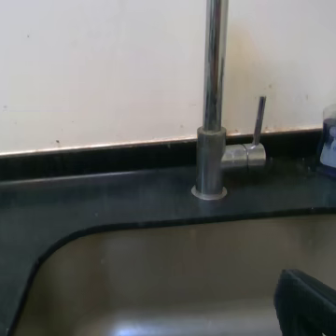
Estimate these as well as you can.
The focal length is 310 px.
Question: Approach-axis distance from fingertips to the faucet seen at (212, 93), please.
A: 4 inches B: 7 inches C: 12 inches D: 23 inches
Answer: C

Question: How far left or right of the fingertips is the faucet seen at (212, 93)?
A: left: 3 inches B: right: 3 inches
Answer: B

